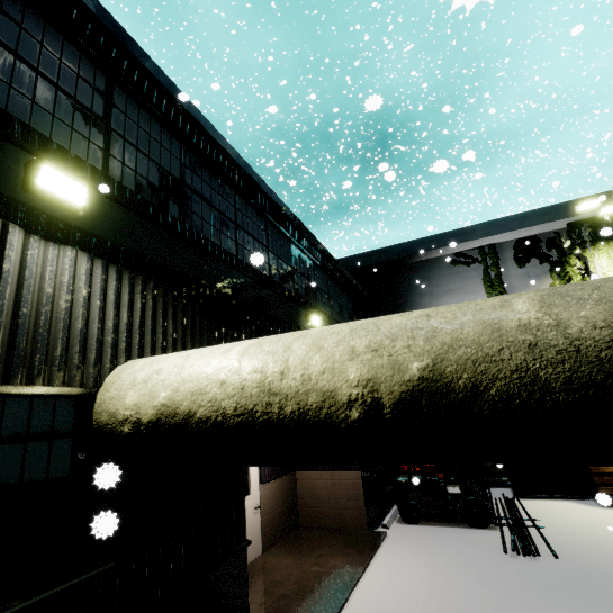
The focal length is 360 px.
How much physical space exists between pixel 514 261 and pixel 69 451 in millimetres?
17956

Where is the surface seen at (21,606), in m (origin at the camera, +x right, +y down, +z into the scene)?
(-1.98, 2.08, 2.37)

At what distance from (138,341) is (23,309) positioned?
1.17 meters

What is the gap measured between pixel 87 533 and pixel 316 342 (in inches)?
104

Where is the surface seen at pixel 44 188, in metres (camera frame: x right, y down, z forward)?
(-2.24, -1.01, 2.95)

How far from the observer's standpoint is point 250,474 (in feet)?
28.4

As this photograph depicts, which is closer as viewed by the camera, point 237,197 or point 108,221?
point 108,221

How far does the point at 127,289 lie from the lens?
12.2 ft

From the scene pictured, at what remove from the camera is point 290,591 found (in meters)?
6.65

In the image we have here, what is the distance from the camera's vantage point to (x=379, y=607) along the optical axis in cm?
607

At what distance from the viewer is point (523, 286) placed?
1624 centimetres

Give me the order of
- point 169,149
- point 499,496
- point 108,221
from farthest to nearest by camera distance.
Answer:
point 499,496, point 169,149, point 108,221

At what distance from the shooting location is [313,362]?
2473mm

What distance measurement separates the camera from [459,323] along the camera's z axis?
2.24 m

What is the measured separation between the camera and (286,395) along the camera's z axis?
2452 mm

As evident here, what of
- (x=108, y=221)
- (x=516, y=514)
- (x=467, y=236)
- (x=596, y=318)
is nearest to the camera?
(x=596, y=318)

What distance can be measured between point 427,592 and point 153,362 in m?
6.68

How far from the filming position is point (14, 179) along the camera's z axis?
9.35 ft

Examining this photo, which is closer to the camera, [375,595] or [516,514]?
[375,595]

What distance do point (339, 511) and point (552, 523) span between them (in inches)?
218

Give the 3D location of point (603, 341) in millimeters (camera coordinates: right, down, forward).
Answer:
(1474, 175, 1885)

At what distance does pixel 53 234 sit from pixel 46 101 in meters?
1.45

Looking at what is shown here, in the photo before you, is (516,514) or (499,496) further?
(499,496)
